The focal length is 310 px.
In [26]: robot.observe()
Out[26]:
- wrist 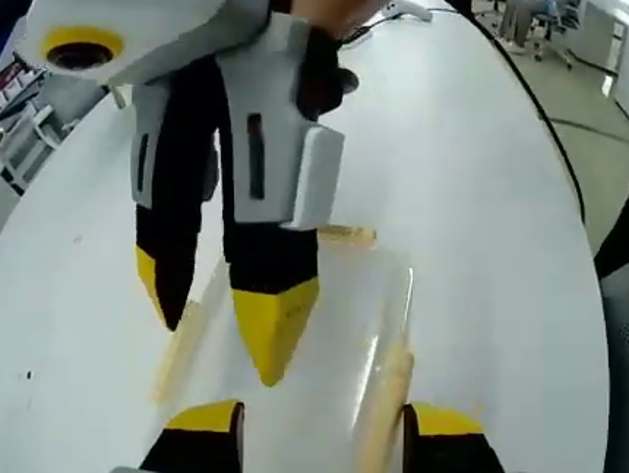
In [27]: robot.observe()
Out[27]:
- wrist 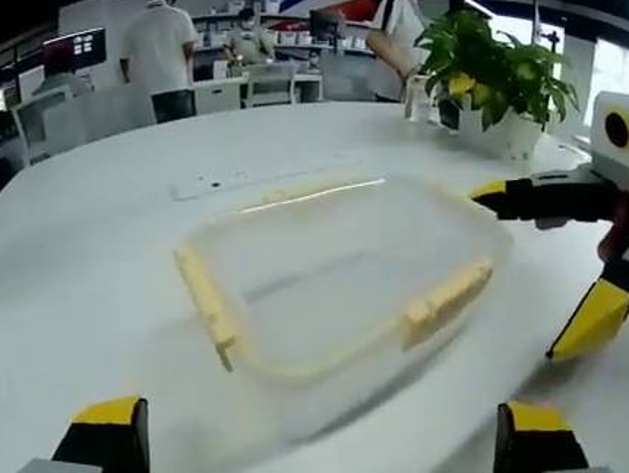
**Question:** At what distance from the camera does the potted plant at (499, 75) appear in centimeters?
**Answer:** ~46.5 centimetres.

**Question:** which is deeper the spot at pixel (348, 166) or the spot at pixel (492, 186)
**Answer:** The spot at pixel (348, 166).

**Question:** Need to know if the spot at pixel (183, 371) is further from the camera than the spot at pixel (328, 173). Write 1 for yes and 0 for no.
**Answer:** 0

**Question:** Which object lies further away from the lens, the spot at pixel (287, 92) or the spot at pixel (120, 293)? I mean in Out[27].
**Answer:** The spot at pixel (287, 92).

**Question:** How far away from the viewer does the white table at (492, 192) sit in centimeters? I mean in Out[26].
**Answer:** ~24.6 centimetres.

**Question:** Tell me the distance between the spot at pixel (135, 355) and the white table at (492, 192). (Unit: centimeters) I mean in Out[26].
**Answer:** ~35.3 centimetres.

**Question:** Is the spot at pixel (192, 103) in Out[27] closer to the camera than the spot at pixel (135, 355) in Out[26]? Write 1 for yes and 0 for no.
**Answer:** 0

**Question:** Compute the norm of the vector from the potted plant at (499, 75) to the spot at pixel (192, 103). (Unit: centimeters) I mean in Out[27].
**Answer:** ~242.9 centimetres.

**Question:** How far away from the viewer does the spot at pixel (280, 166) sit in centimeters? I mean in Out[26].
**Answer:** ~8.8 centimetres.

